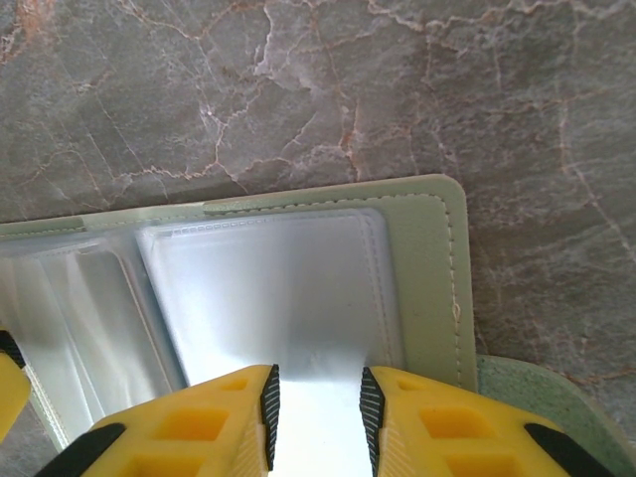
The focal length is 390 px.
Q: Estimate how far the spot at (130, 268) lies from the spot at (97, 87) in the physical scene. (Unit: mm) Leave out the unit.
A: 48
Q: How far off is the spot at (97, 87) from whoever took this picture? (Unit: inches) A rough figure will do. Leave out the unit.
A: 4
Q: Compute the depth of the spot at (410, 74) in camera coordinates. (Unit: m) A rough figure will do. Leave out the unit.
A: 0.07
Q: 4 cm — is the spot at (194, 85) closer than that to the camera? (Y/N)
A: N
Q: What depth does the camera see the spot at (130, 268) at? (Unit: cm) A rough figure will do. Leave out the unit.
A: 11
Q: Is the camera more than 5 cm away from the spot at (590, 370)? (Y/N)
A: Y
